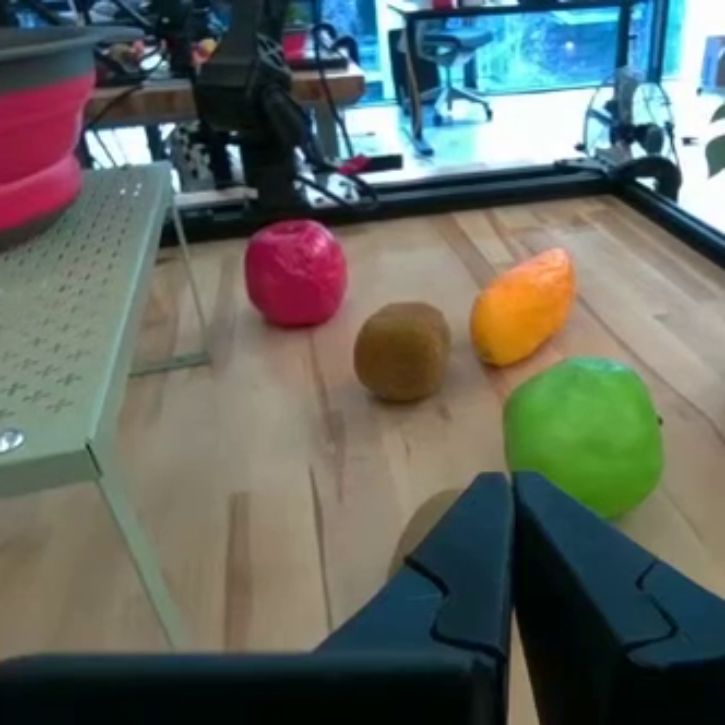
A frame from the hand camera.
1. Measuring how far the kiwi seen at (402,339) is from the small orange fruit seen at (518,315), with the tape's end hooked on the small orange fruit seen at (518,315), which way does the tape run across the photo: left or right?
left
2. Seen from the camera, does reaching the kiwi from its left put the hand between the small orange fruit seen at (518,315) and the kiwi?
no
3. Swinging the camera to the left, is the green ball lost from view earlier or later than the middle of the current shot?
earlier
